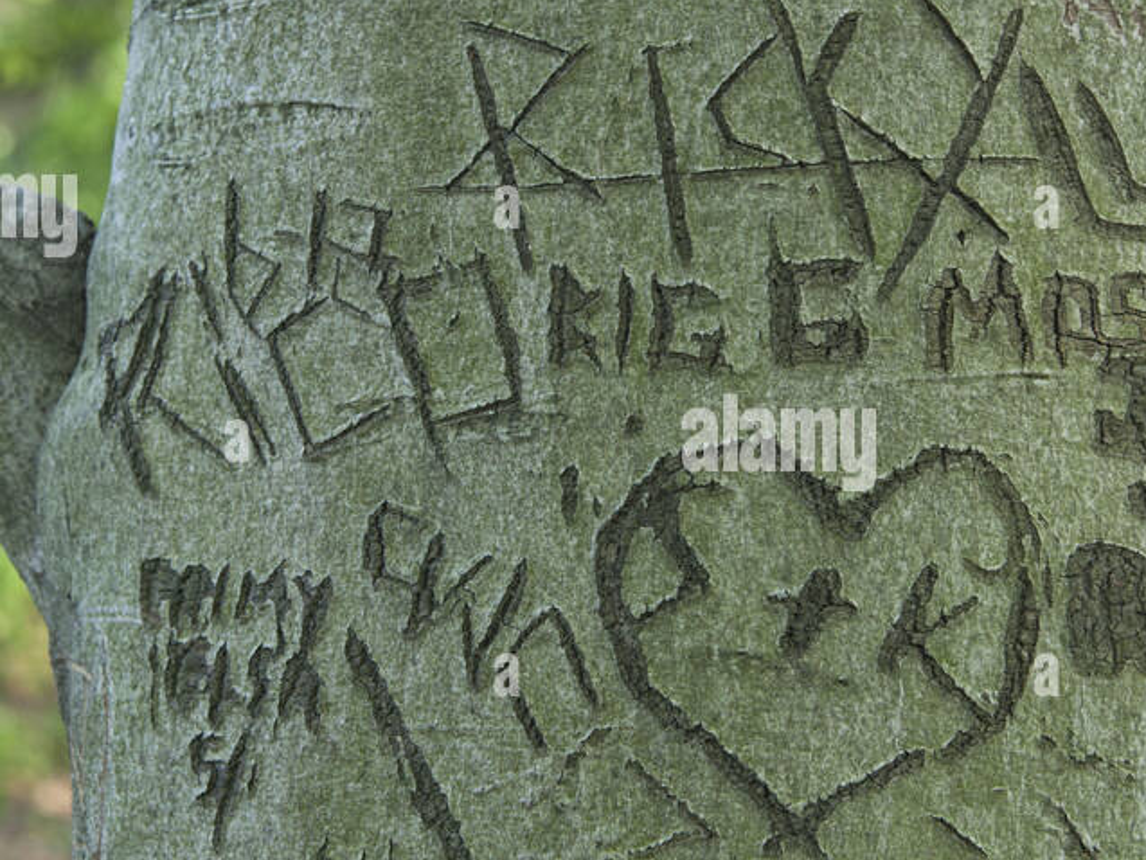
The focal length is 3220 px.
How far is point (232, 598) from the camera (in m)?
1.17
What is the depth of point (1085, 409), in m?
1.14
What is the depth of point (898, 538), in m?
1.12
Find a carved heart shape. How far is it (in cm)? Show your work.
Position in the image: (821, 621)
Opposite edges: (607, 625), (1037, 616)
Apparent size = sqrt((1037 - 607)^2 + (625 - 616)^2) = 430 px
Real size ≈ 15.0 cm
Depth = focal length * real size / apparent size = 3220 * 15.0 / 430 = 112.3 cm
